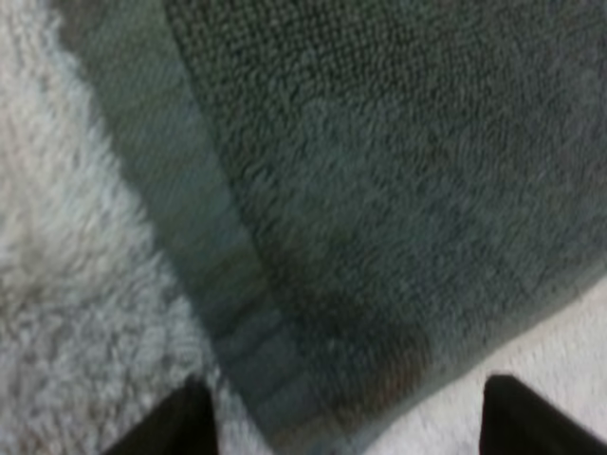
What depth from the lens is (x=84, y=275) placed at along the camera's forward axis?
9.0 cm

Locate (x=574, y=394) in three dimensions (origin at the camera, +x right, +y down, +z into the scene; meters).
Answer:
(0.087, 0.053, 0.196)

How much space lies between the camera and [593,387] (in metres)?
0.203

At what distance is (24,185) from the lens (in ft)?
0.262

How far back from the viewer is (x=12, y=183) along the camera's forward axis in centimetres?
7.8

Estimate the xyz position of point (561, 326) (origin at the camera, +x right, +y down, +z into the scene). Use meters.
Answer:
(0.076, 0.027, 0.180)

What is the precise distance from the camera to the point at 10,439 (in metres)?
0.086

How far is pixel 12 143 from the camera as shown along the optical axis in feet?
0.262

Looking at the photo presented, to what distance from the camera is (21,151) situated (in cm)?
8.1

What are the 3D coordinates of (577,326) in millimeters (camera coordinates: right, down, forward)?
(83, 28, 186)

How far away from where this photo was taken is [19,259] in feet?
0.264

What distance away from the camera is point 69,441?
9.4 cm
